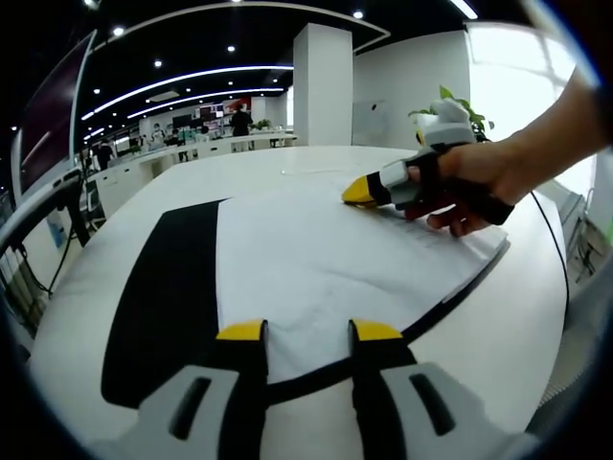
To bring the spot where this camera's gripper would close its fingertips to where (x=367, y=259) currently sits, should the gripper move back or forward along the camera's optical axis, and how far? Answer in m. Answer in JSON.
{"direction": "forward", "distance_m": 0.058}

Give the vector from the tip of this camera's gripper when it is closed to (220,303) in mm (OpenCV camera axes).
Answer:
(-70, -3, 19)

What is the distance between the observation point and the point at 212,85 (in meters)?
4.571

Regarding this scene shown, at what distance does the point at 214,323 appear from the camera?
0.120 metres

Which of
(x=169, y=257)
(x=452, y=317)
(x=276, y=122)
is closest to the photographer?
(x=452, y=317)

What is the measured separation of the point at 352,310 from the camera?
0.420 feet

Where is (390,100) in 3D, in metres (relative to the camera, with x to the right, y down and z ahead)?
(1.312, -2.092, 2.567)

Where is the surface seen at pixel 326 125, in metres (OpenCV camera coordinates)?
(0.248, -1.504, 2.611)

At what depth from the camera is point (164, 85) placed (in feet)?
10.778

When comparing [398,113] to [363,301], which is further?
[398,113]

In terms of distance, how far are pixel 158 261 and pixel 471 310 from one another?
310 mm

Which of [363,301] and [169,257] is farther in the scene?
[169,257]

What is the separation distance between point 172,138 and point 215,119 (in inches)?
59.00

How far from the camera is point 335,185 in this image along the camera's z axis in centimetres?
35.2

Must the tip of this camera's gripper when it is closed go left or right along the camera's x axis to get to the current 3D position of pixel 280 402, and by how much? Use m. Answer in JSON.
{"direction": "left", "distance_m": 0.019}

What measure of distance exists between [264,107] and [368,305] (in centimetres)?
718.6

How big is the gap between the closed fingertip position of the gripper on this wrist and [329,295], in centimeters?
3.0

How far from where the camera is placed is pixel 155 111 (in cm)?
436.6

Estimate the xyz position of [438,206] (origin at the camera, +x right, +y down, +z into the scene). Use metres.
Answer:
(0.153, -0.028, 0.203)

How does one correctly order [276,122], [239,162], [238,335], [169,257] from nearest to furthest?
[238,335] → [169,257] → [239,162] → [276,122]

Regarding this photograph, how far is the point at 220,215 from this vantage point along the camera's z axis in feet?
0.889

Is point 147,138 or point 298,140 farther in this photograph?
point 147,138

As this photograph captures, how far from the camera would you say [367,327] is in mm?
97

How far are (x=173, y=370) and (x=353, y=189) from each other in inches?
9.89

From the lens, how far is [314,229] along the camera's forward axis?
8.79 inches

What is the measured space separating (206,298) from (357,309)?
116mm

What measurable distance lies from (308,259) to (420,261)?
10.4 cm
